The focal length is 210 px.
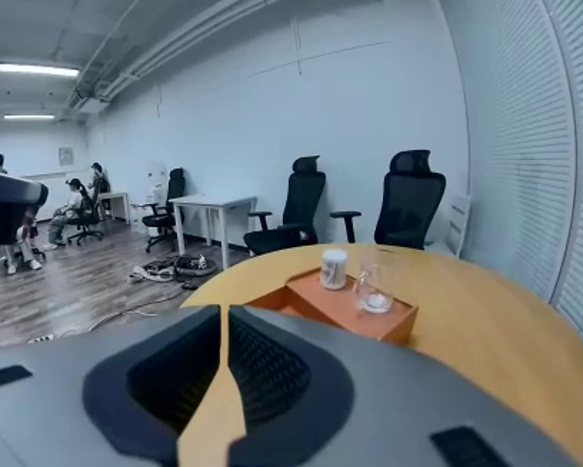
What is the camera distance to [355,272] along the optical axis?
71.3cm

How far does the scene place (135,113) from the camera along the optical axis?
2908 mm

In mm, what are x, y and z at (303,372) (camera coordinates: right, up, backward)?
(6, -49, -72)

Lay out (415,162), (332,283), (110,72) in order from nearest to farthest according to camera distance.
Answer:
(332,283)
(415,162)
(110,72)

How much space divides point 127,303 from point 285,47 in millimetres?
2941

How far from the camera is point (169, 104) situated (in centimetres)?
254.5

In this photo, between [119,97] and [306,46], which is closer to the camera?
[306,46]

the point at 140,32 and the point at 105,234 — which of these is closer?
the point at 140,32

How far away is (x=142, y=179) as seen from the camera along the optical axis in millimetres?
3245

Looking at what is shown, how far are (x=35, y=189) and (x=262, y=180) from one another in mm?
2280

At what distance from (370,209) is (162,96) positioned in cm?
341.6

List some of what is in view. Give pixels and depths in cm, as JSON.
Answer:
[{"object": "box", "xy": [350, 306], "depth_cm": 42.4}]

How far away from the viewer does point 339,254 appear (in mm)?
476

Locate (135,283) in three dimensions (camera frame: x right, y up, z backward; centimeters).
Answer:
(-151.6, -56.0, -176.3)

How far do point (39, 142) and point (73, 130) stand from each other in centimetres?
106.5

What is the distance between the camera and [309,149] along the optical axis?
6.706ft

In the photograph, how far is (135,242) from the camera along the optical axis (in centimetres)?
282.5

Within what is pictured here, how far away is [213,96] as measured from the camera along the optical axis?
224.3 centimetres
